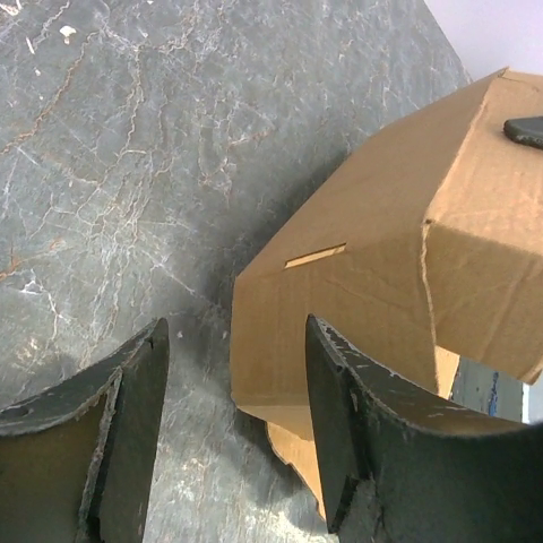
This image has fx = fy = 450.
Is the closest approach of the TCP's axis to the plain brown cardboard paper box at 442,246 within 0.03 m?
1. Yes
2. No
2
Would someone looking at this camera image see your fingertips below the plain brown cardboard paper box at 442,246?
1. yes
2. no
1
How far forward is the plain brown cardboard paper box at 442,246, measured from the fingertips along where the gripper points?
1.4 cm
